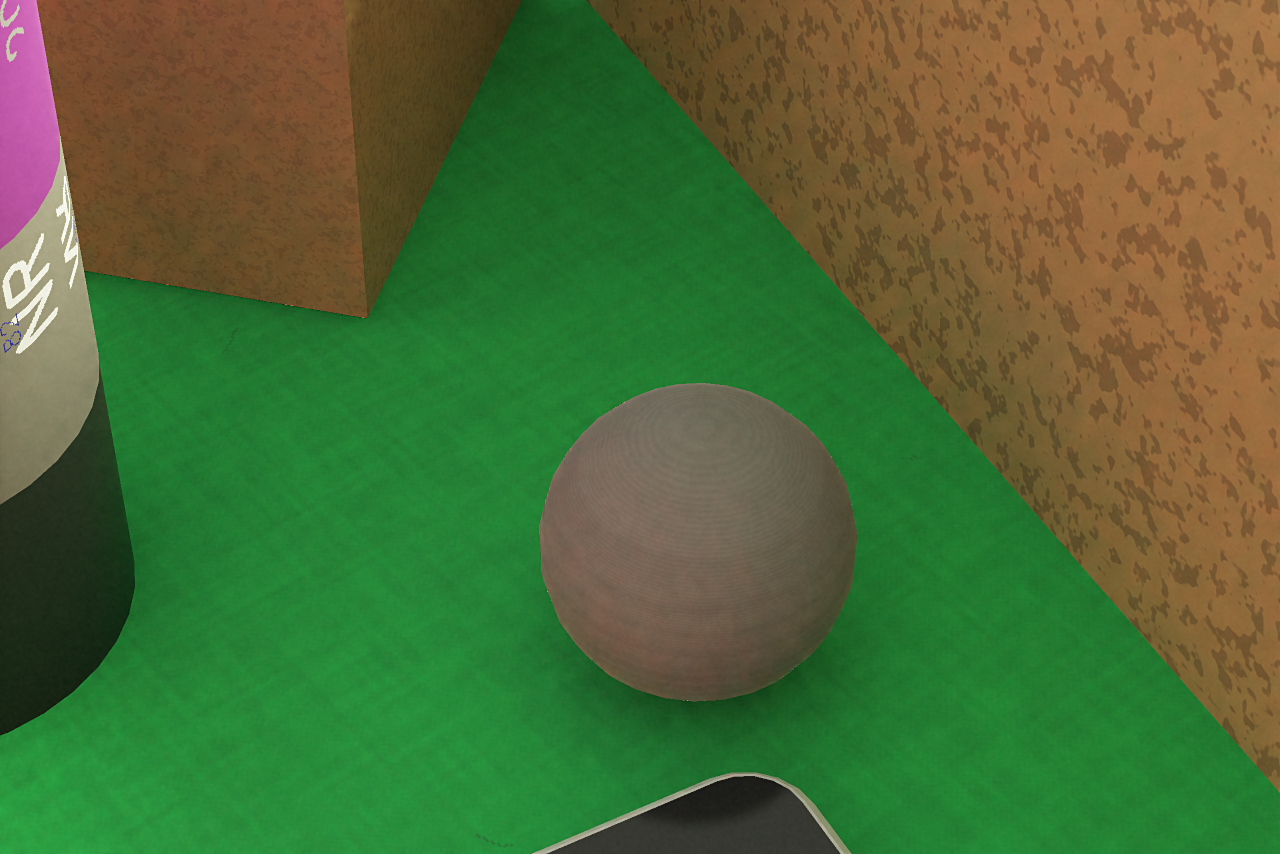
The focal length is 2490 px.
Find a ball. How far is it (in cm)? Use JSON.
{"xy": [698, 542], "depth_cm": 31.4}
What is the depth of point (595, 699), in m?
0.34
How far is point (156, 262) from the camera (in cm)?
40.3
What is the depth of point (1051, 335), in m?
0.35
